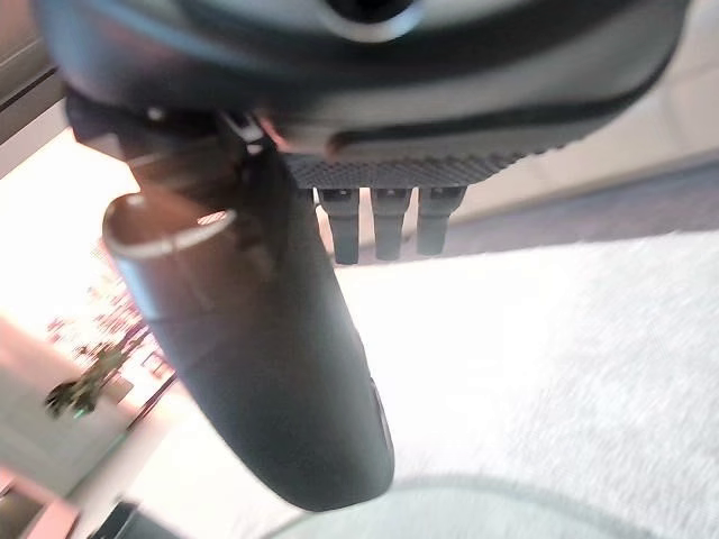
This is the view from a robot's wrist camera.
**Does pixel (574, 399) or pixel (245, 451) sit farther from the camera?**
pixel (574, 399)

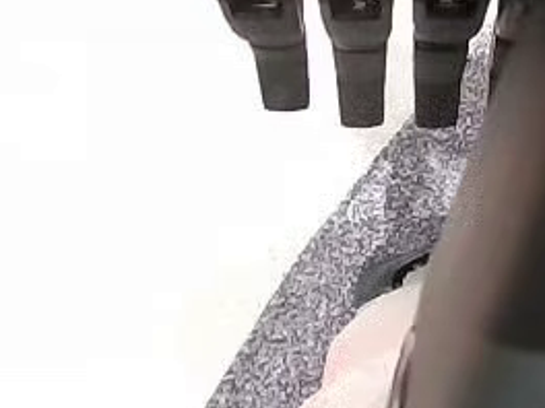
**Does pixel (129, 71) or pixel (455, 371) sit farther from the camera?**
pixel (129, 71)

